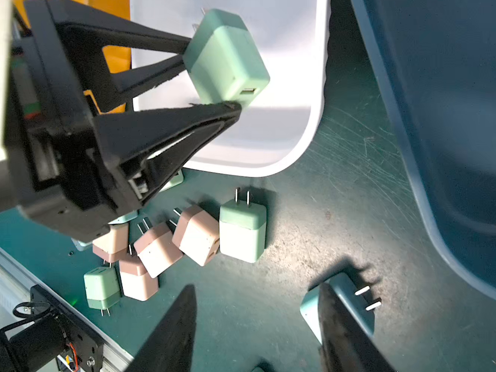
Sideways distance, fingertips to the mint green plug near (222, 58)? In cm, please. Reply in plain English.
With respect to the gripper tips, the lateral displacement of the mint green plug near (222, 58) is 2.1 centimetres left.
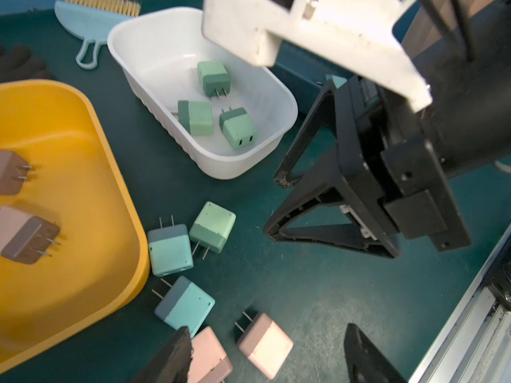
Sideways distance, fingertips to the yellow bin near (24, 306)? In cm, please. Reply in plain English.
With respect to the gripper tips, the lateral displacement of the yellow bin near (24, 306) is 22.8 centimetres left.
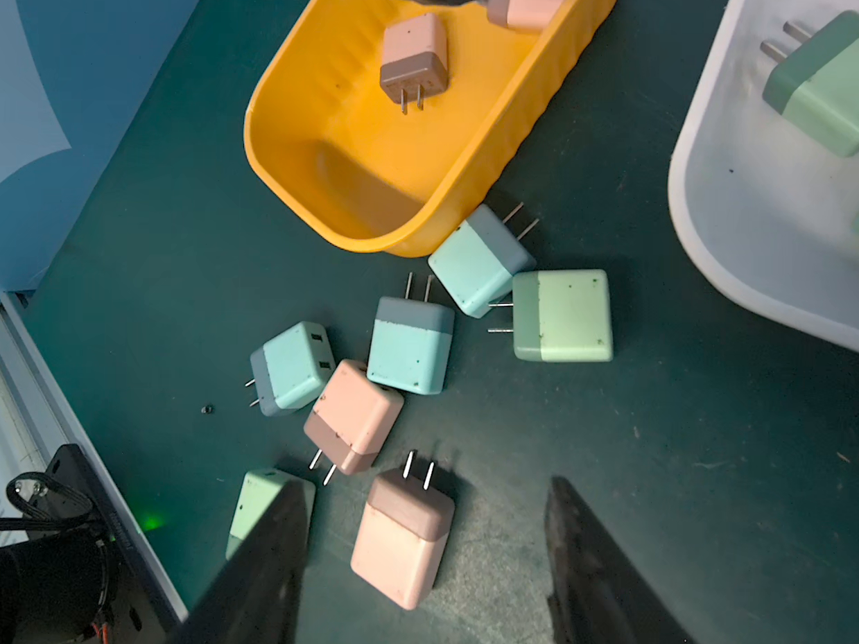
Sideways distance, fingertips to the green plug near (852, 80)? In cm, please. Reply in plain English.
With respect to the gripper tips, the lateral displacement of the green plug near (852, 80) is 18.2 centimetres right.
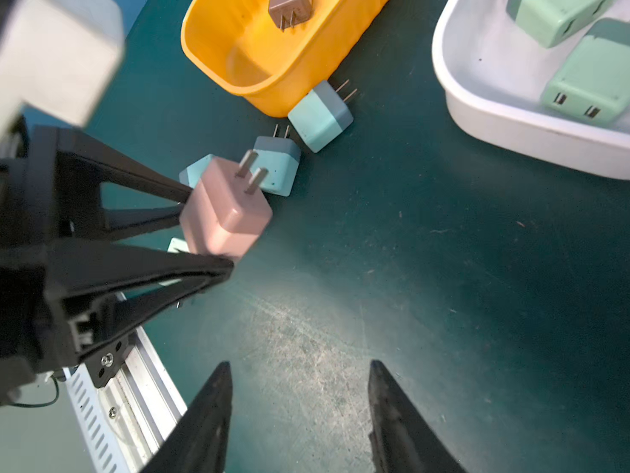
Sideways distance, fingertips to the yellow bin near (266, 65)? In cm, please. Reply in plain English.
With respect to the gripper tips, the lateral displacement of the yellow bin near (266, 65) is 3.7 centimetres left.
